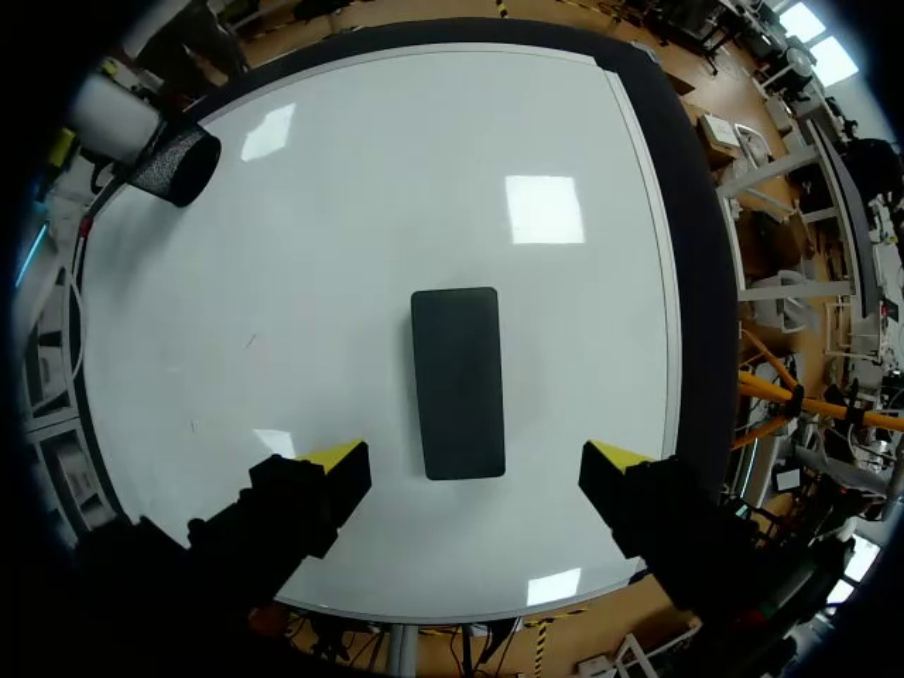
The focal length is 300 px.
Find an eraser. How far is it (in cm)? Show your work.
Location: (459, 370)
Edge pixels: (416, 386), (502, 381)
Span in the image = sqrt((502 - 416)^2 + (386 - 381)^2) = 86 px
Real span ≈ 4.6 cm
Depth = focal length * real span / span in the image = 300 * 4.6 / 86 = 16.0 cm
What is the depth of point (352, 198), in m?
0.185
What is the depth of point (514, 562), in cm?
20.9
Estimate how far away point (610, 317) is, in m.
0.200
